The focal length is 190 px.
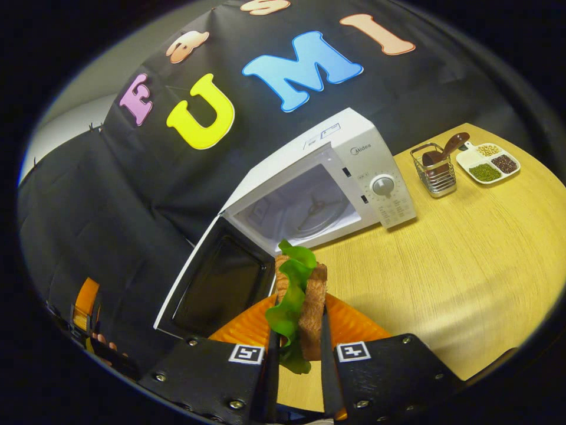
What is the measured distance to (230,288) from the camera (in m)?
0.362

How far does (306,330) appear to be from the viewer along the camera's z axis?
0.287 ft

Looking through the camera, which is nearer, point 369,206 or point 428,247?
point 428,247

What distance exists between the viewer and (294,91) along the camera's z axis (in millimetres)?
522

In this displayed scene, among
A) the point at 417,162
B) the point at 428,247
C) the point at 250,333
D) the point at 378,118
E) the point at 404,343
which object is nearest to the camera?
the point at 404,343

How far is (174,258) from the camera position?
1.102m

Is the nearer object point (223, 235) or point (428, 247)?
point (428, 247)

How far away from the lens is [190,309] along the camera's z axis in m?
0.264

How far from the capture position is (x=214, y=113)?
0.600 m

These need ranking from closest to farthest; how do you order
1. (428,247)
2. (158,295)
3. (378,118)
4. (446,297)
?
1. (446,297)
2. (428,247)
3. (378,118)
4. (158,295)

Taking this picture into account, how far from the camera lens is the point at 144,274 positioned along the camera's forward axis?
0.913 meters

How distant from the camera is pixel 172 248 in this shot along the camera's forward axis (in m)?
1.120

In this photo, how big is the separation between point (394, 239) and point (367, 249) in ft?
0.205

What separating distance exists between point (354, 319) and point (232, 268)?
13.61 inches

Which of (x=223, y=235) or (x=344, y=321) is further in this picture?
(x=223, y=235)

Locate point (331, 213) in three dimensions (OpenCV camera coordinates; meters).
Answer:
(0.124, 0.002, 0.469)

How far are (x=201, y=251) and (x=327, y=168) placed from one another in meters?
0.293

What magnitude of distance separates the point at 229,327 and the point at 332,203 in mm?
451

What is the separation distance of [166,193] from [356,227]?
92.9 cm

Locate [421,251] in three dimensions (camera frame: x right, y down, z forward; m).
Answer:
(0.250, 0.079, 0.268)

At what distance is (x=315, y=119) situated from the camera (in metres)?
0.573

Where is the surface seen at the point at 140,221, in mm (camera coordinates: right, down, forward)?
(-921, 59, 966)

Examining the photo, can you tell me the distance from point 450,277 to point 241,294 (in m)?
0.410
